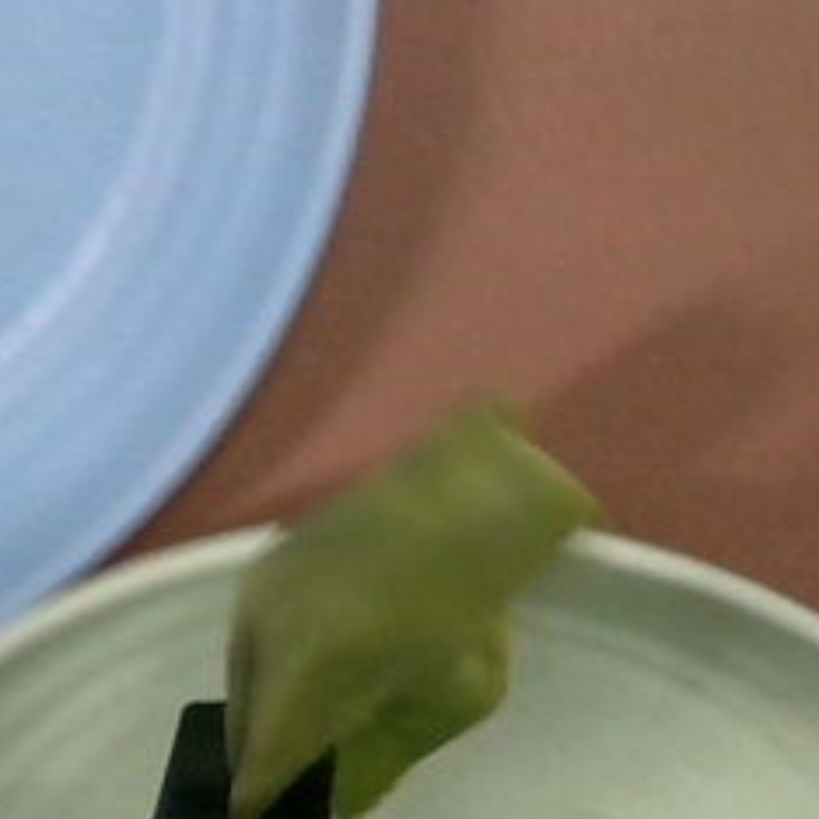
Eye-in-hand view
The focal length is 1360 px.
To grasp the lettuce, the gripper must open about 5 cm.
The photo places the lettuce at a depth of 13 cm.
